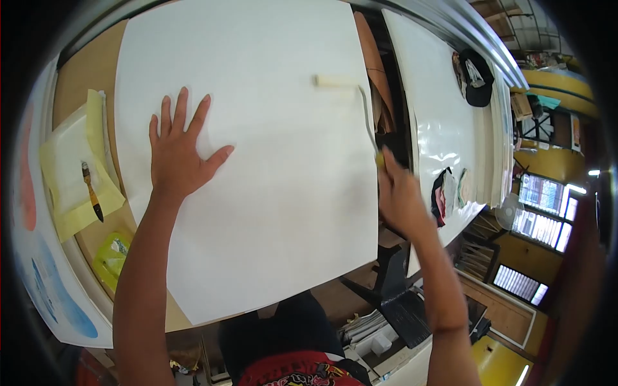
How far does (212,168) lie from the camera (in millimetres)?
278

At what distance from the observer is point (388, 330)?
1539 mm

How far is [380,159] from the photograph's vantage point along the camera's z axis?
335 mm

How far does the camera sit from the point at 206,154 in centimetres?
28.8

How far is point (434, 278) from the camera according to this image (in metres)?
0.251

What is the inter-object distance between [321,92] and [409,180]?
229 millimetres

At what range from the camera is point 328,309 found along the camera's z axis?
1.352 meters

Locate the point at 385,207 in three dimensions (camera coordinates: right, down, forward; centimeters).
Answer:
(12.3, 0.8, 31.2)

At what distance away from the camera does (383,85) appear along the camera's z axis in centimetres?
42.4

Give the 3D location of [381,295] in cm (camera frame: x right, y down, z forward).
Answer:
(43.5, 58.0, 109.3)

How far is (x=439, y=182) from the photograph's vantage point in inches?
19.90

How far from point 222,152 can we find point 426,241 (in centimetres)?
35.0

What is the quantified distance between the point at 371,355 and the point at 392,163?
1895 mm

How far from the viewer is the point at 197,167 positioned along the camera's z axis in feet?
0.851

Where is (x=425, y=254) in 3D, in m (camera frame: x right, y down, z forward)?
(0.175, 0.079, 0.261)
